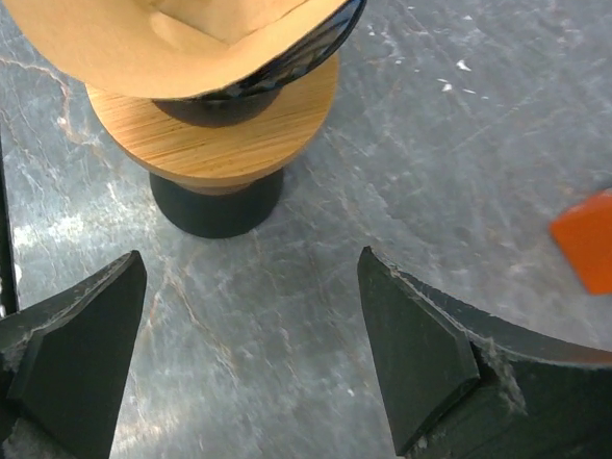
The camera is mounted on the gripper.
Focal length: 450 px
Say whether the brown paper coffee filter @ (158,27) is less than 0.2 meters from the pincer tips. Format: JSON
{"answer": true}
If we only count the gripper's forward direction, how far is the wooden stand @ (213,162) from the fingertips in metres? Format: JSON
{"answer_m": 0.04}
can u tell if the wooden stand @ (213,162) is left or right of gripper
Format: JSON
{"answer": "left"}
